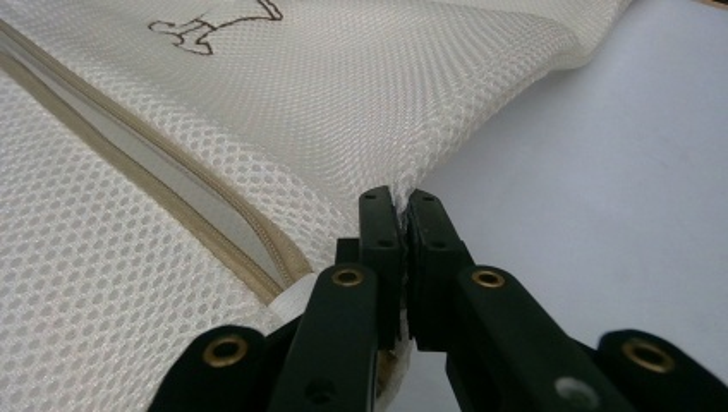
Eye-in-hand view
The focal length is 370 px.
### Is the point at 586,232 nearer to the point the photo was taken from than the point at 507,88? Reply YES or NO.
NO

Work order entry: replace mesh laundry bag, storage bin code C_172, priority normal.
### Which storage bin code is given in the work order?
C_172

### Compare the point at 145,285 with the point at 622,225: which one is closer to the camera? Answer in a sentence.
The closer one is the point at 145,285.

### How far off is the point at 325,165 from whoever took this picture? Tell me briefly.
About 164 millimetres.

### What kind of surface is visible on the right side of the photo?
A plain, pale, smooth surface

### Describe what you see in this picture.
A black two-fingered gripper with brass-coloured pivots reaches in from the bottom of the view, at the edge of a white mesh fabric item. The fabric has a beige zipper and a dark stitched design near the top. A plain pale surface fills the right side.

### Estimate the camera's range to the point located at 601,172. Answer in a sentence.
Its depth is about 197 millimetres.

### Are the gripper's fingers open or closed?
Closed, or nearly so

